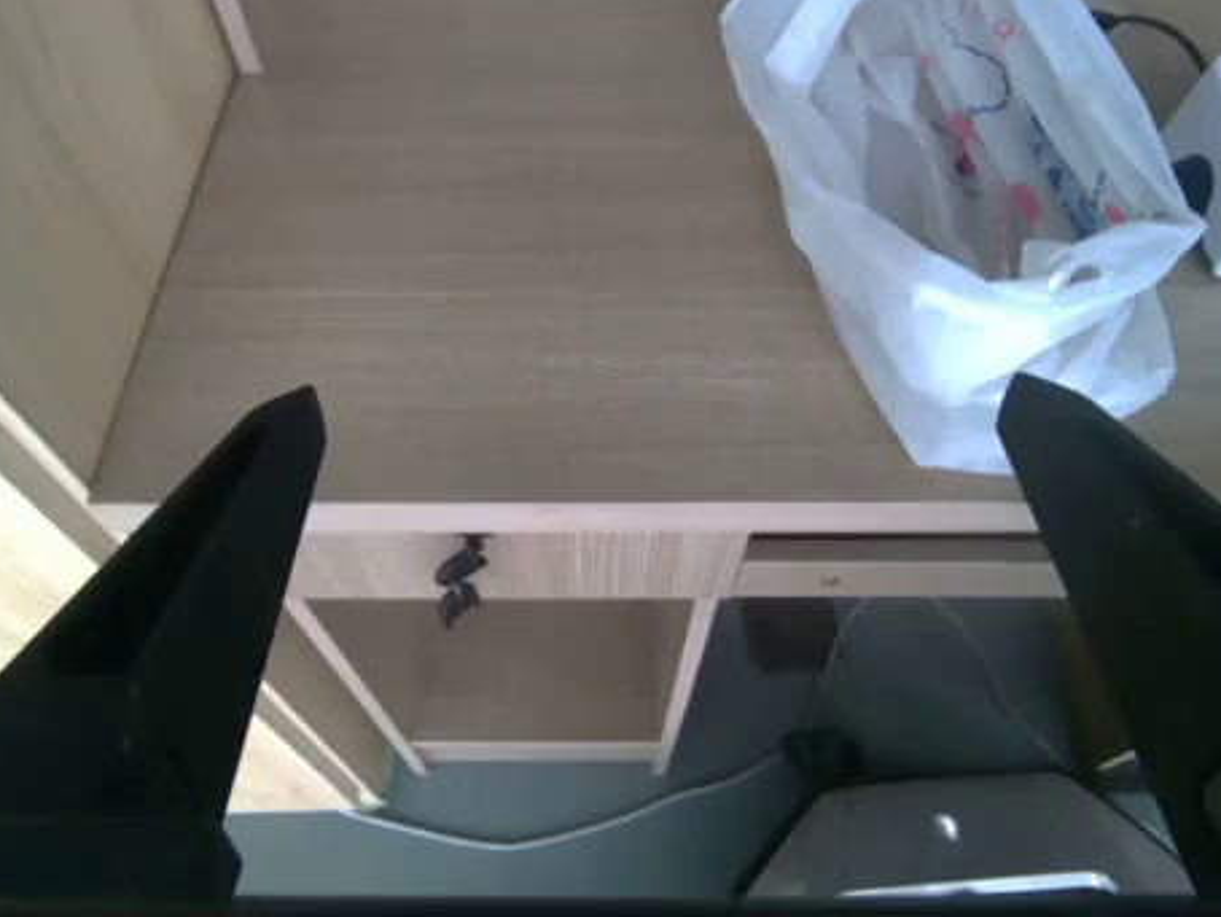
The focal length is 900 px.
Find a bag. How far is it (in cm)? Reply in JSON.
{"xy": [991, 219], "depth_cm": 48.3}
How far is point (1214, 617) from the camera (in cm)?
8.6
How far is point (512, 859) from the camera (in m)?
0.967
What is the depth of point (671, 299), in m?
0.471
